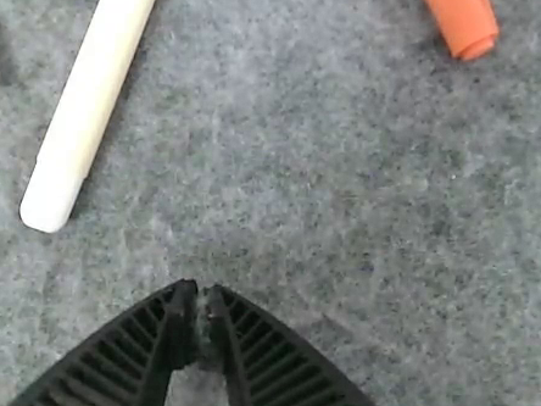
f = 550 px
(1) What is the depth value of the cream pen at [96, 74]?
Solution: ~13.3 centimetres
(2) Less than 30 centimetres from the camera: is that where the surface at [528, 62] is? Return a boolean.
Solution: true
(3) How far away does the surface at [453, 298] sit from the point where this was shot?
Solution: ~14.2 centimetres
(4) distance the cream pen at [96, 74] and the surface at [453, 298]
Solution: ~10.5 centimetres
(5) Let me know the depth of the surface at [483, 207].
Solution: ~14.5 centimetres
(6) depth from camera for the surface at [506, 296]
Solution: ~14.3 centimetres
